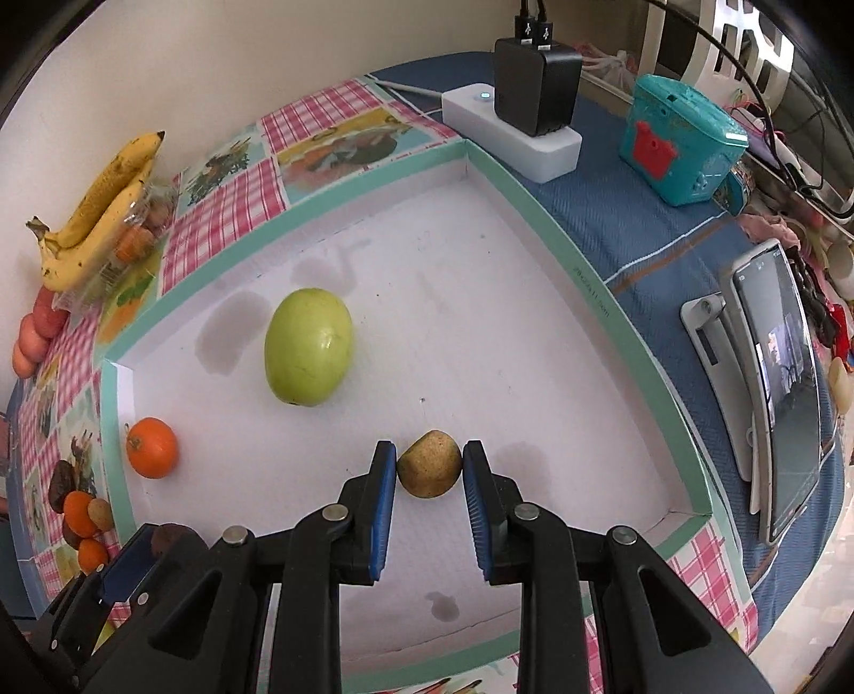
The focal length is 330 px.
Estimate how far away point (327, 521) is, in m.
0.071
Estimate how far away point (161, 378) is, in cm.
16.7
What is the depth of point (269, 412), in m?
0.149
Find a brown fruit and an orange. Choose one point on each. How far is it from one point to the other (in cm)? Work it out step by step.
Brown fruit: at (431, 463), depth ≈ 11.3 cm
Orange: at (152, 444), depth ≈ 12.6 cm
Gap across the image ≈ 14.8 cm
Depth gap = 12.6 - 11.3 = 1.3 cm
Distance = √(gap across the image² + depth gap²) = √(14.8² + 1.3²) = 14.9 cm
